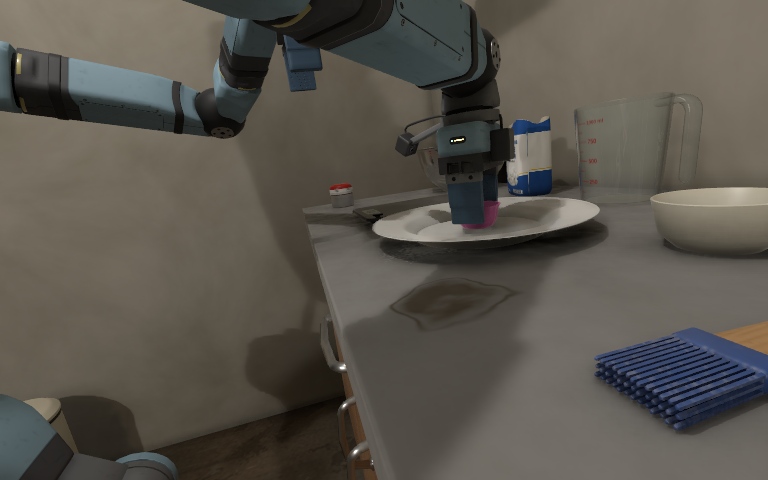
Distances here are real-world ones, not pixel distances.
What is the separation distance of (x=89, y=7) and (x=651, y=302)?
60.84 inches

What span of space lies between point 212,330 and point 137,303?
0.270 metres

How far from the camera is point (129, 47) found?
42.78 inches

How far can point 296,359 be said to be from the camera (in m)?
1.423

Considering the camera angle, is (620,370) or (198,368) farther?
(198,368)

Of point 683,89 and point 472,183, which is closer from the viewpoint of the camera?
point 472,183

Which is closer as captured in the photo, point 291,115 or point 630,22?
point 630,22

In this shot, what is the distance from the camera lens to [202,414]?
136.3cm

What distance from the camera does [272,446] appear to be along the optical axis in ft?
4.187

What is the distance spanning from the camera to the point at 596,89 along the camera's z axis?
661 millimetres

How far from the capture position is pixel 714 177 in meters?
0.502

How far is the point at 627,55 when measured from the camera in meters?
0.592

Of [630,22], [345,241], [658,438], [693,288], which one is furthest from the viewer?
[630,22]

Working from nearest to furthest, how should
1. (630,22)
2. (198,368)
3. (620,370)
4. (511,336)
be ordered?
(620,370) < (511,336) < (630,22) < (198,368)

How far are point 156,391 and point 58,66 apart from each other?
1184 mm

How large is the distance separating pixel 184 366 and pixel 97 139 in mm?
853

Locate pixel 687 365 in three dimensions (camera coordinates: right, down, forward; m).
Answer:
(0.122, 0.051, 0.138)

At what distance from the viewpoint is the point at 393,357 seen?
189 mm

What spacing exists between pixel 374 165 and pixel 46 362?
1357 mm

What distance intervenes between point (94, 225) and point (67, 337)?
411mm

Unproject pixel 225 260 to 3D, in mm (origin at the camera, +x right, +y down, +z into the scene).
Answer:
(-593, 77, 1279)

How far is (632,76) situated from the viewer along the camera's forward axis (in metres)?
0.590

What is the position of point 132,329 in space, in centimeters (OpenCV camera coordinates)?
(-91.3, 32.5, 124.0)
